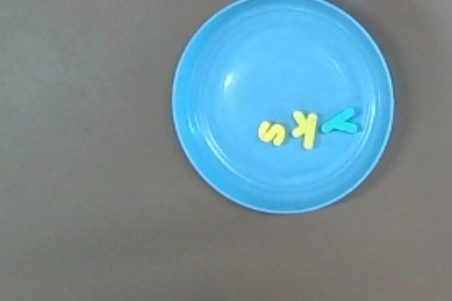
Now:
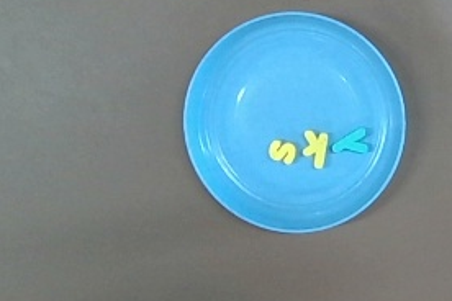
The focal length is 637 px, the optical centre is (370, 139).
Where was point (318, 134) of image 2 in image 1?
[307, 115]
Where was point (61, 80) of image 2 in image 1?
[50, 66]
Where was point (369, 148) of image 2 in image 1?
[358, 127]
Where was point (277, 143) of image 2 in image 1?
[266, 124]
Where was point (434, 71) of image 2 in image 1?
[422, 49]
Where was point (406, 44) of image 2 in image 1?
[394, 23]
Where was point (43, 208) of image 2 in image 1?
[35, 194]
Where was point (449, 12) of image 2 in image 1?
out of view
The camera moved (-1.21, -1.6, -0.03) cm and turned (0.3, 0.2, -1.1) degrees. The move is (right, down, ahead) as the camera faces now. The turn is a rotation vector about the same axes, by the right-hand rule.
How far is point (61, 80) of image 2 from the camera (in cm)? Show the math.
In image 1: (50, 66)
Lens distortion: small
Without the rotation = (50, 66) rotated by (-0.3, -0.2, 1.1) degrees = (49, 63)
Parallax in y = 63 - 80 = -17 px
Pixels from centre = 63 - 139 = -76 px
Depth = (focal length * move down - pixels from centre * move ahead) / parallax = (637 * (-1.6) - (-76) * (-0.03)) / (-17) = (-1019.2 - 2.28) / (-17) = -1021.48 / (-17) = 60.1 cm
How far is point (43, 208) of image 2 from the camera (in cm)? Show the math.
In image 1: (35, 194)
Lens distortion: small
Without the rotation = (35, 194) rotated by (-0.3, -0.2, 1.1) degrees = (31, 191)
Parallax in y = 191 - 208 = -17 px
Pixels from centre = 191 - 139 = 52 px
Depth = (focal length * move down - pixels from centre * move ahead) / parallax = (637 * (-1.6) - 52 * (-0.03)) / (-17) = (-1019.2 - (-1.56)) / (-17) = -1017.64 / (-17) = 59.9 cm
